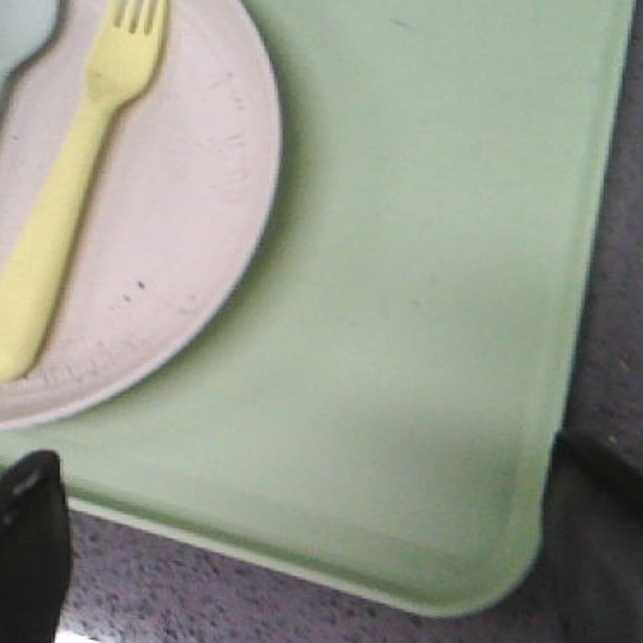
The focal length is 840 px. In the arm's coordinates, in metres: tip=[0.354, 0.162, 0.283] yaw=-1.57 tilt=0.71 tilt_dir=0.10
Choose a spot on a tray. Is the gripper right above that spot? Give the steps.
Tray: at (347, 436)
Where the gripper would land: (368, 547)
Offset right in the picture ≈ -0.006 m
Offset up in the picture ≈ 0.036 m
Picture right, in the arm's axes = (cos(yaw), sin(yaw)) = (cos(-1.57), sin(-1.57)) = (0.001, -1.000)
Picture up, in the arm's axes = (-sin(yaw), cos(yaw)) = (1.000, 0.001)
Move = offset right × picture right + offset up × picture up = -0.006 × (0.001, -1.000) + 0.036 × (1.000, 0.001) = (0.036, 0.006) m
Target = tip + move = (0.354, 0.162) + (0.036, 0.006) = (0.390, 0.168) m
Distance to move = √(0.036² + 0.006²) = 0.036 m
Lined up (within 0.02 m)? 0.036 ≥ 0.02, so no
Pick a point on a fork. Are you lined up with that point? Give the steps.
Fork: at (122, 62)
Where the gripper would land: (368, 547)
Offset right in the picture ≈ -0.086 m
Offset up in the picture ≈ 0.177 m
Picture right, in the arm's axes = (cos(yaw), sin(yaw)) = (cos(-1.57), sin(-1.57)) = (0.001, -1.000)
Picture up, in the arm's axes = (-sin(yaw), cos(yaw)) = (1.000, 0.001)
Move = offset right × picture right + offset up × picture up = -0.086 × (0.001, -1.000) + 0.177 × (1.000, 0.001) = (0.177, 0.086) m
Target = tip + move = (0.354, 0.162) + (0.177, 0.086) = (0.531, 0.248) m
Distance to move = √(0.177² + 0.086²) = 0.197 m
Lined up (within 0.02 m)? 0.197 ≥ 0.02, so no
